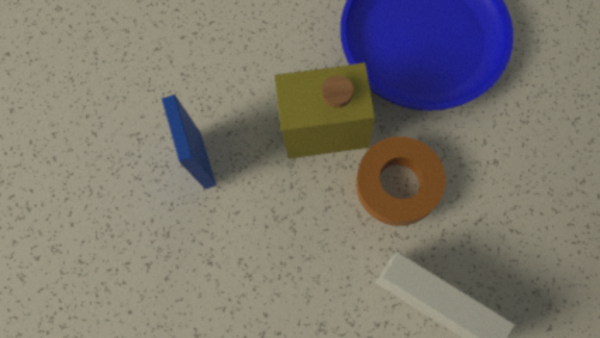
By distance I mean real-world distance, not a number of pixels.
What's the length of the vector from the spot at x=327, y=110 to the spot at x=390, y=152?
~6 cm.
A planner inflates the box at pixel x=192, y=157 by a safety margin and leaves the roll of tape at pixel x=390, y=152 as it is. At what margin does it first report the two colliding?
~11 cm.
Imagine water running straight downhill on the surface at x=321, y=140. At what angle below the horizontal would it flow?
~90°.
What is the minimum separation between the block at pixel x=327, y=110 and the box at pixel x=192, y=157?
~6 cm.
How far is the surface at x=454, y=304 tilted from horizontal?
~0°.
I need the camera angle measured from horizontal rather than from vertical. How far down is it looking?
~72°.
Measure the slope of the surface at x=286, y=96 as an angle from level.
~0°.
